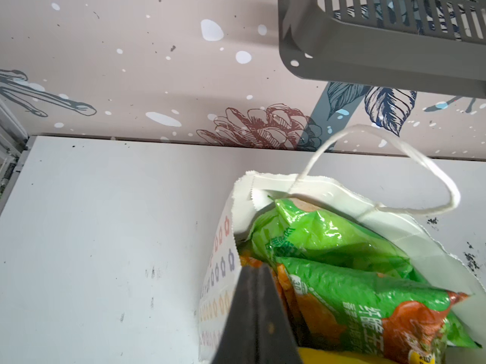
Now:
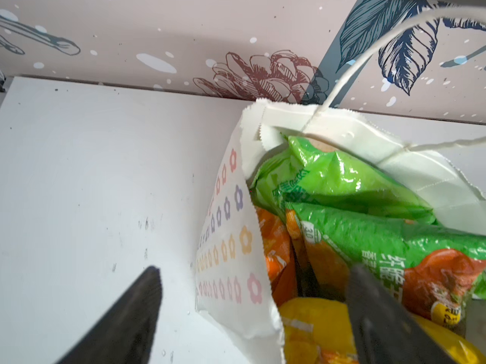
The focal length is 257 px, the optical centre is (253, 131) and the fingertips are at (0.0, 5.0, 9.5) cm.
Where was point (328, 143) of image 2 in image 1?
[311, 201]
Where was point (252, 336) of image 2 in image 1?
out of view
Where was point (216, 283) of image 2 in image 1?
[216, 335]
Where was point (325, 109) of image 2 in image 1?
[305, 177]
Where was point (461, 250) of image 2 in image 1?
[423, 302]
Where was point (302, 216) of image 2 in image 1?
[290, 270]
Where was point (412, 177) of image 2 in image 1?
[388, 229]
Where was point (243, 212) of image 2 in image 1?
[235, 273]
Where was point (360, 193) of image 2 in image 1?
[341, 246]
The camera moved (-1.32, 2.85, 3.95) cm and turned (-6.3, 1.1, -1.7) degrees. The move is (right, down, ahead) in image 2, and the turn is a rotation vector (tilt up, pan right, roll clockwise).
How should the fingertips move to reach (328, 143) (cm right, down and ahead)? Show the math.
Same point in image 1: (311, 201)
Lens distortion: small, but non-square pixels can throw off triangulation
Estimated depth: about 21.6 cm
Right of the camera = (x - centre x) * depth / focal length = (328 - 253) * 21.6 / 257 = 6.3 cm
Down from the camera = (y - centre y) * depth / focal length = (143 - 131) * 21.6 / 257 = 1.0 cm
From the fingertips = (right, down, depth) - fingertips = (6.3, 1.0, 21.6) - (0.0, 5.0, 9.5) = (6.3, -4.0, 12.1) cm
If I closed now, would that point be between the fingertips? no
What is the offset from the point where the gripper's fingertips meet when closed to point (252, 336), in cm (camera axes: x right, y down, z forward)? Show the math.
Same point in image 1: out of view, so can't triangulate
Estimated depth: about 14.2 cm
Right of the camera: about 0.0 cm
Down from the camera: about 10.7 cm
From the fingertips = (right, down, depth) - fingertips = (0.0, 10.7, 14.2) - (0.0, 5.0, 9.5) = (0.0, 5.7, 4.7) cm
If I closed now, would that point be between the fingertips? no
